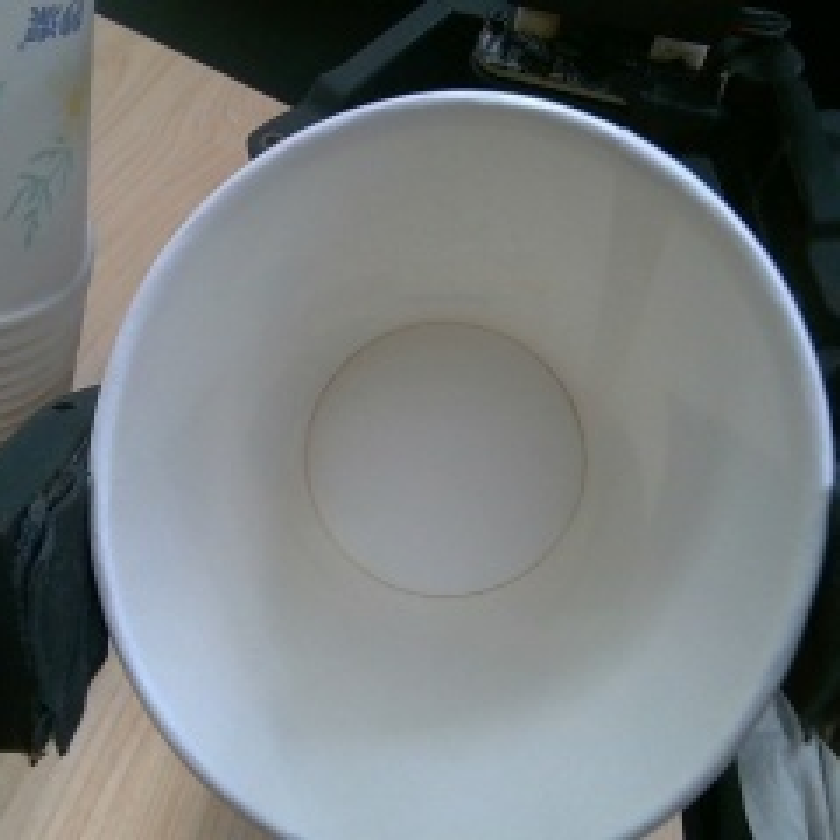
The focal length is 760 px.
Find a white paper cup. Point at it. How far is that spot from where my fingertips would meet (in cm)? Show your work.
Where the fingertips would meet: pixel (393, 470), depth ≈ 11.4 cm
White paper cup: pixel (467, 460), depth ≈ 12.6 cm
Ahead = object depth - fingertip depth = 12.6 - 11.4 = 1.2 cm
Right of the fingertips ≈ 1.3 cm
Down from the fingertips ≈ -0.1 cm
Distance = √(ahead² + right² + down²) = √(1.2² + 1.3² + (-0.1)²) = 1.8 cm
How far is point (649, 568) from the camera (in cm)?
9.4
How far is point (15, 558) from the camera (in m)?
0.069
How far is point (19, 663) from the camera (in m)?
0.071
